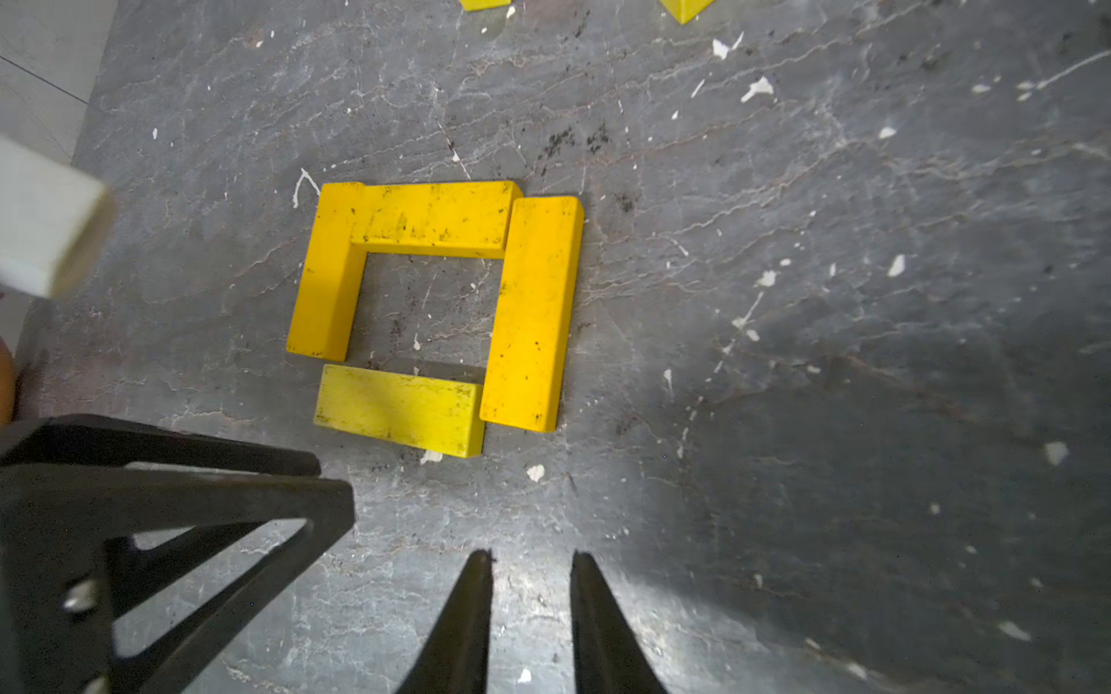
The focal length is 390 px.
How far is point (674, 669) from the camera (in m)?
0.06
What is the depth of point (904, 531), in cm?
11.6
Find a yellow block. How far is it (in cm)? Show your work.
Position in the image: (545, 225)
Endpoints: (516, 426), (550, 198)
Size in pixels = √((550 − 516)² + (426 − 198)²) = 231 px
Actual size ≈ 8.8 cm
Depth = focal length × actual size / size in pixels = 390 × 8.8 / 231 = 14.9 cm
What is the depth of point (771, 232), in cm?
14.1
